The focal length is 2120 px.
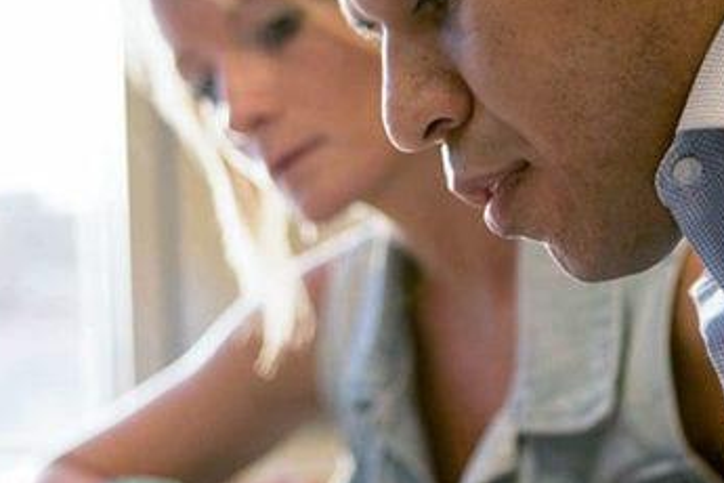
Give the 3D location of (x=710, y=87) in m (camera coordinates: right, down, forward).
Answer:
(0.15, -0.06, 0.89)

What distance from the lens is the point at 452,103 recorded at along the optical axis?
3.09ft

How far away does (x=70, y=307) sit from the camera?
2825mm

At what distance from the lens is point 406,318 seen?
203 cm

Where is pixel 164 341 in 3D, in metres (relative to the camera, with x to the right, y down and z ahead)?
(-0.25, 0.12, 2.64)

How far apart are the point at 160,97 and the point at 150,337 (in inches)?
17.3

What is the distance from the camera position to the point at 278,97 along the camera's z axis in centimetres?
203

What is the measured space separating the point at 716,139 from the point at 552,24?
84mm

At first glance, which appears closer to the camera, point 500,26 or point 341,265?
point 500,26

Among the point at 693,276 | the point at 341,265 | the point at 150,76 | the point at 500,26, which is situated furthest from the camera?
the point at 150,76

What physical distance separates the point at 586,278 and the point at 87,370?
189 cm

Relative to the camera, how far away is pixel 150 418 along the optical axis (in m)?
2.16

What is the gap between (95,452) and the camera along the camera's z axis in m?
2.13

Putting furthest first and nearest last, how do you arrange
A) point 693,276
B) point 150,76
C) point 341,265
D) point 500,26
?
point 150,76 > point 341,265 > point 693,276 > point 500,26

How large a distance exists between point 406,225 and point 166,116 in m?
0.60

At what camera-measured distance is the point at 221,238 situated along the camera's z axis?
2628 mm

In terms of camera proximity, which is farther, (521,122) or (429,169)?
(429,169)

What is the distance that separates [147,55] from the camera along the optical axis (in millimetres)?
2282

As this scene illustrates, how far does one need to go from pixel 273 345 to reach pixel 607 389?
0.50m

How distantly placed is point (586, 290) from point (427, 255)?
0.26m

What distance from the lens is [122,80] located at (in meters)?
2.64

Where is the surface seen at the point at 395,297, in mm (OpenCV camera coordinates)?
(32, 53, 2032)
